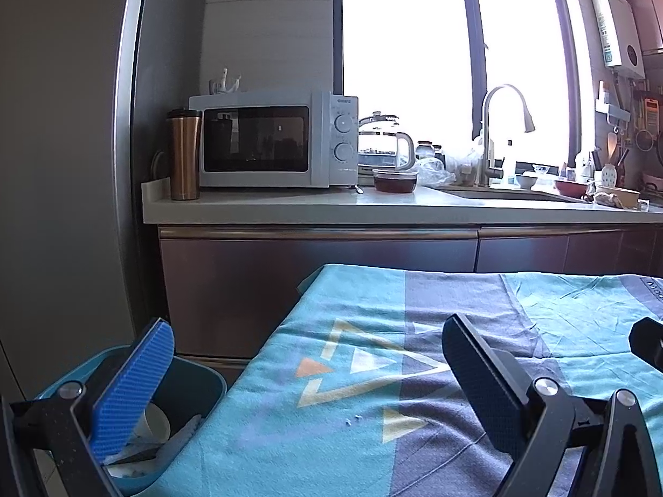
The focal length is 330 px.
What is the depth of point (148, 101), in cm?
66.4
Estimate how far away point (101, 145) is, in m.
0.52
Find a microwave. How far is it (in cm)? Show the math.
Pixel: (278, 136)
Opposite edges: (273, 90), (273, 186)
Apparent size = 186 - 90 = 96 px
Actual size ≈ 24.7 cm
Depth = focal length · actual size / apparent size = 330 · 24.7 / 96 = 84.9 cm
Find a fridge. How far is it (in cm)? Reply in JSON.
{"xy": [66, 32], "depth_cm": 46.3}
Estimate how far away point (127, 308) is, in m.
0.59
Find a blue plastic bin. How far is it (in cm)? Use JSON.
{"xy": [192, 389], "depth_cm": 33.6}
